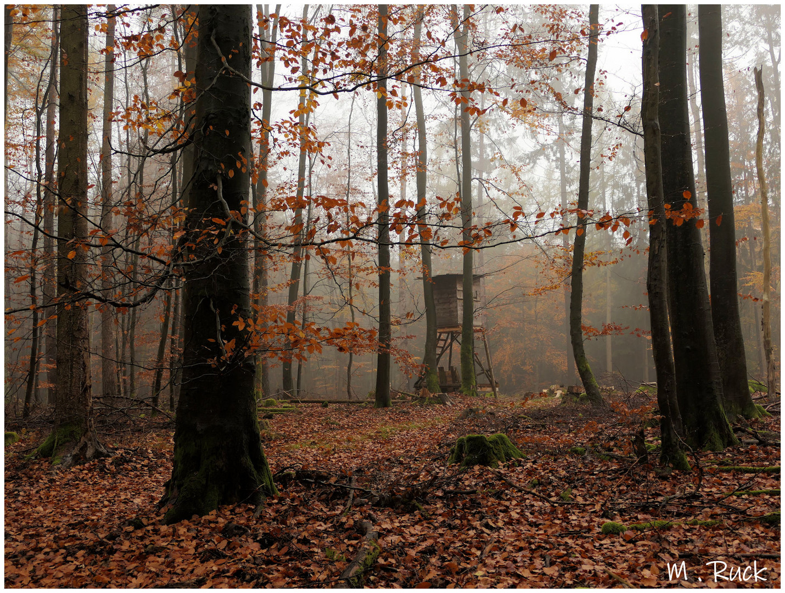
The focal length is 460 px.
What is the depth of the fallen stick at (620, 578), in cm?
281.4
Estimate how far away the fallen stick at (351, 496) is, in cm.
439.5
